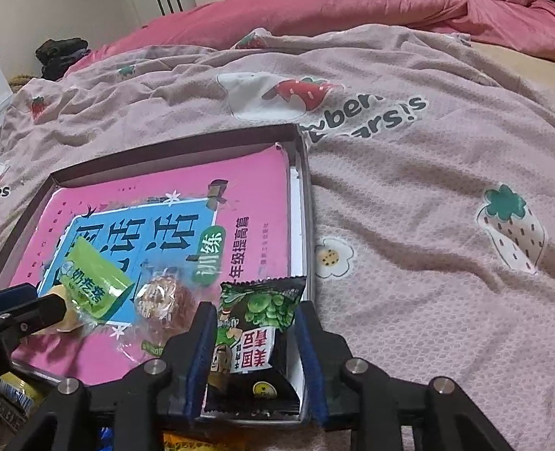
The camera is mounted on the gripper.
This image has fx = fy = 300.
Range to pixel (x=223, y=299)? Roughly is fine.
approximately 0.15 meters
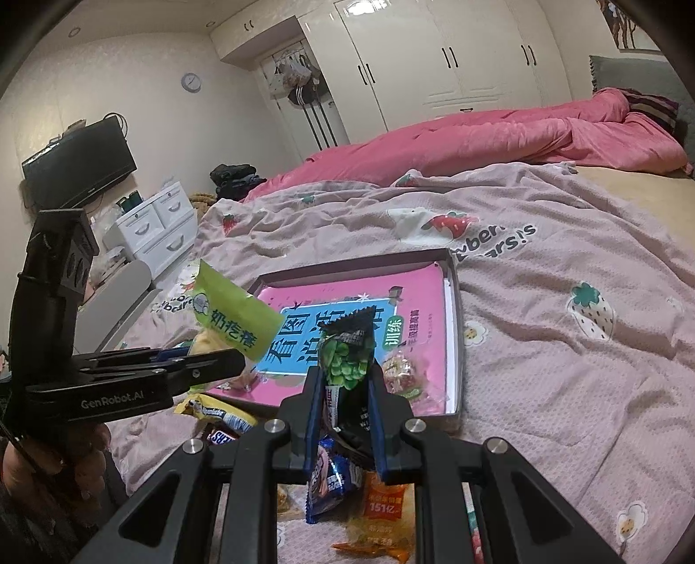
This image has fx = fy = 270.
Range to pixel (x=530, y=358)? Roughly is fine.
approximately 0.19 meters
